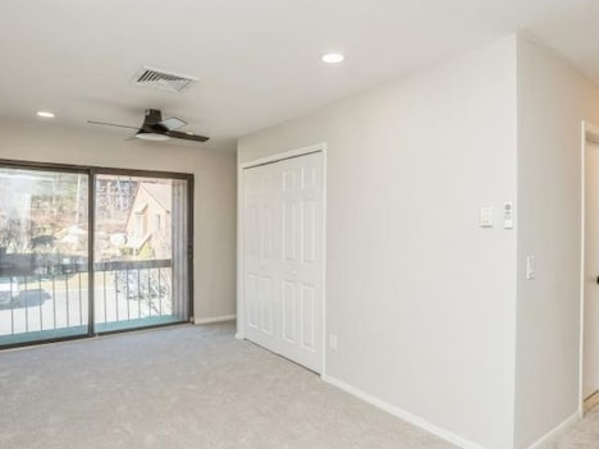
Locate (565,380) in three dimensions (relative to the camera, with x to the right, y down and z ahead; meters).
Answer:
(1.77, 1.04, 2.67)

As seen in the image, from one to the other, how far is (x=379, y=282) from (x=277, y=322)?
169 centimetres

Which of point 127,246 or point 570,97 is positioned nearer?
point 570,97

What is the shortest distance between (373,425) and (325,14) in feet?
8.42

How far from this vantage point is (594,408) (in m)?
2.94

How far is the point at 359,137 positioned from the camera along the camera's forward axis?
11.1 ft

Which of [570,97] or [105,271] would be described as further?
[105,271]

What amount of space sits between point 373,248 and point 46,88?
2.91m

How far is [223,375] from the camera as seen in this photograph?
3.85 m

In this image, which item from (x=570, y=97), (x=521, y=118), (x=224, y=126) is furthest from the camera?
(x=224, y=126)

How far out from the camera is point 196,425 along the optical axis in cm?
288

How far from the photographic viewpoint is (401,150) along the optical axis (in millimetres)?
3007

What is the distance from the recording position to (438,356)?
270cm

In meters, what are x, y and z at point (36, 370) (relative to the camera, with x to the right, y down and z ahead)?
(-2.45, 1.37, 4.10)

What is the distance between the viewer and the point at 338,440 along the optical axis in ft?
8.65

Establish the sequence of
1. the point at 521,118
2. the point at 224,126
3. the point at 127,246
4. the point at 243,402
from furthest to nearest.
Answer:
the point at 127,246, the point at 224,126, the point at 243,402, the point at 521,118

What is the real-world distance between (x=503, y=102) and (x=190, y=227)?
177 inches

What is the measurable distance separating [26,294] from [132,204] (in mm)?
1558

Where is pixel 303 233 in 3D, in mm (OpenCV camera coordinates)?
(52, 89, 4084)

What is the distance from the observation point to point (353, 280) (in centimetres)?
344

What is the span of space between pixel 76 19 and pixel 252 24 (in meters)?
0.93

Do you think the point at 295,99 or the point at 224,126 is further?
the point at 224,126

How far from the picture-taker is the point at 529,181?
2.36m
